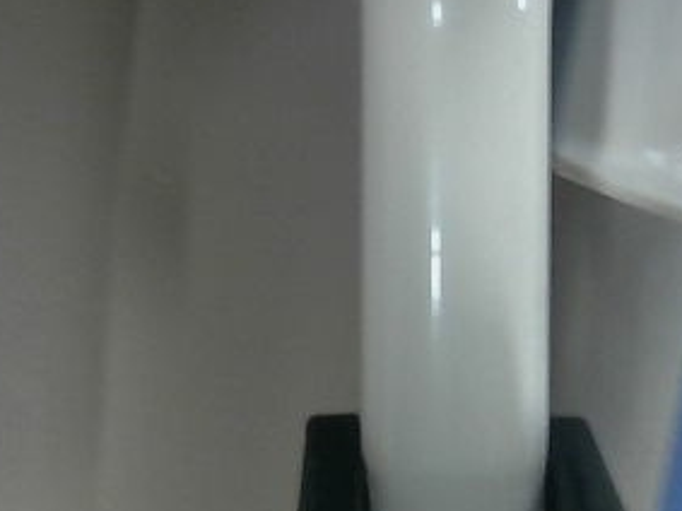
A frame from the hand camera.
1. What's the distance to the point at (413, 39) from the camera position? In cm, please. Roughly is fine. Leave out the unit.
13
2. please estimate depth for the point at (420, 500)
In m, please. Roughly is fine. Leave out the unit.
0.13
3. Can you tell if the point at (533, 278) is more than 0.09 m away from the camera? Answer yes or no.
Yes
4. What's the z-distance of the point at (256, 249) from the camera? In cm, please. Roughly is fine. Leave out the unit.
20
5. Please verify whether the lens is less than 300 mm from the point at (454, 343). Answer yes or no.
Yes
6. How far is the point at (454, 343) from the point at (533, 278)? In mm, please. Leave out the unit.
13
